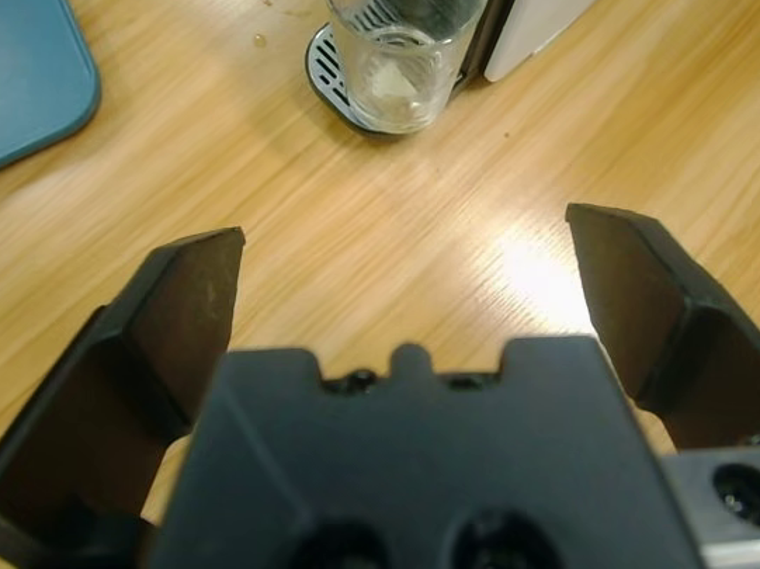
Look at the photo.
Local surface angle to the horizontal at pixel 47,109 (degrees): 1
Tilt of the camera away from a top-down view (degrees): 6
